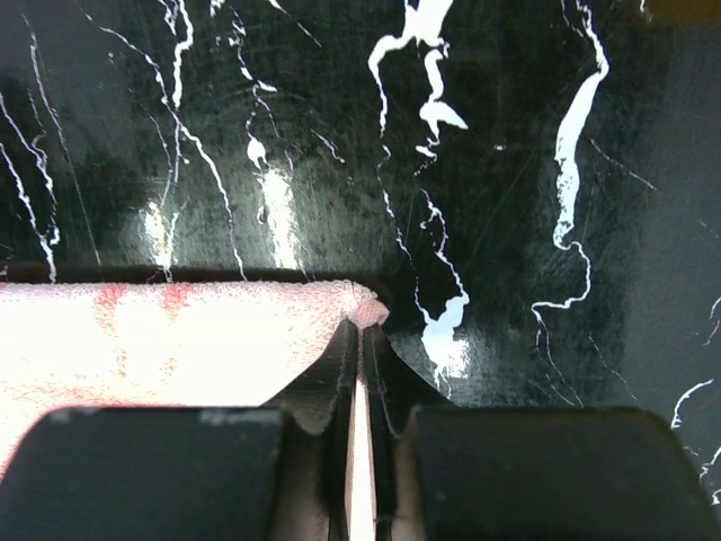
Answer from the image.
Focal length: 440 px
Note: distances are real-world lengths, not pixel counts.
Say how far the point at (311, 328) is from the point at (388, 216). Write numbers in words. five centimetres
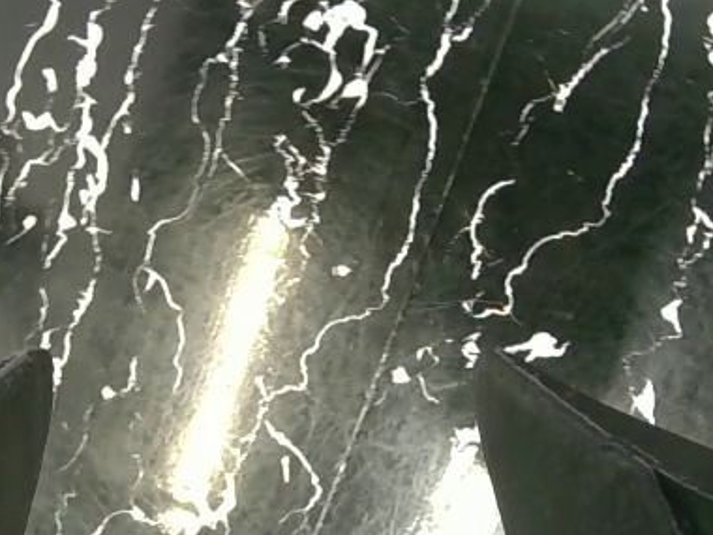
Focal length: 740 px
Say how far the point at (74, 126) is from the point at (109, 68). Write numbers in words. three centimetres
